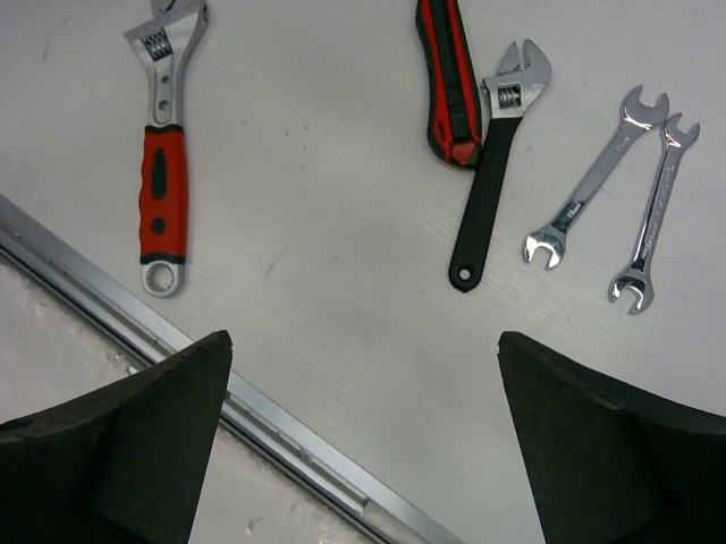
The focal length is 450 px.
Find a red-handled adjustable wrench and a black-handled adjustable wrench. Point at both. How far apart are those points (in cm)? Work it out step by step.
Red-handled adjustable wrench: at (165, 149), depth ≈ 33.9 cm
Black-handled adjustable wrench: at (494, 158), depth ≈ 32.6 cm
Difference in the image plane ≈ 24.7 cm
Depth difference = 33.9 − 32.6 = 1.3 cm
Distance = √(difference in the image plane² + depth difference²) = √(24.7² + 1.3²) = 24.7 cm
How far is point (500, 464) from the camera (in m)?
0.321
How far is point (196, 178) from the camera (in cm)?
34.9
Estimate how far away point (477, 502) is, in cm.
32.1
